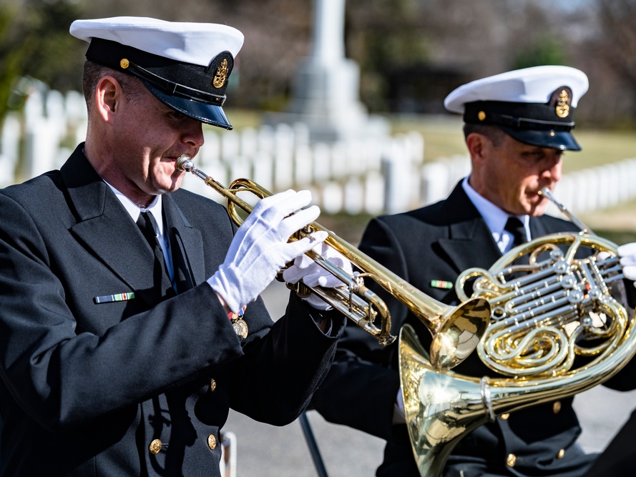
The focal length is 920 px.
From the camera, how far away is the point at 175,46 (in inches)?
92.2

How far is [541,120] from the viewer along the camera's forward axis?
3449 millimetres

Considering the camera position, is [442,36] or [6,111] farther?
[442,36]

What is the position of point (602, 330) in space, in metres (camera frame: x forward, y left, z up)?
(3.00, -0.93, -0.30)

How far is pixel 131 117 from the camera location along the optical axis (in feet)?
7.65

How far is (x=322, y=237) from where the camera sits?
7.54 feet

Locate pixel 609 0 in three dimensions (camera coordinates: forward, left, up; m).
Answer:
(51.20, -16.21, 13.26)

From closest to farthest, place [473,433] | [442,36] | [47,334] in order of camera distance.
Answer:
[47,334], [473,433], [442,36]

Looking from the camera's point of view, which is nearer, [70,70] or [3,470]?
[3,470]

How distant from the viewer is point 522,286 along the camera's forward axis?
300 cm

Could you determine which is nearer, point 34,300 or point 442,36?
point 34,300

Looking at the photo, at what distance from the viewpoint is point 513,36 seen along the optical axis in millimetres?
52861

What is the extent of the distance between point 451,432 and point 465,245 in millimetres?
1016

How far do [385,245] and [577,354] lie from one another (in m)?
0.81

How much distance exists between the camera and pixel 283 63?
4146 centimetres

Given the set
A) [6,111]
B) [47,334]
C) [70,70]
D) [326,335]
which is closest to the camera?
[47,334]

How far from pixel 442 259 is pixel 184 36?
1494mm

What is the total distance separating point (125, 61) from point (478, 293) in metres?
1.35

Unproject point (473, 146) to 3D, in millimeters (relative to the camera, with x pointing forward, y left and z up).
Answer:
(3569, -604, 357)

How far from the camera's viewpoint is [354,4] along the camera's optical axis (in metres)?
42.4

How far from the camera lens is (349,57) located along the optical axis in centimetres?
4348

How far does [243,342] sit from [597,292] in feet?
3.80

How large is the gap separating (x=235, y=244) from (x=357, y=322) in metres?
0.43
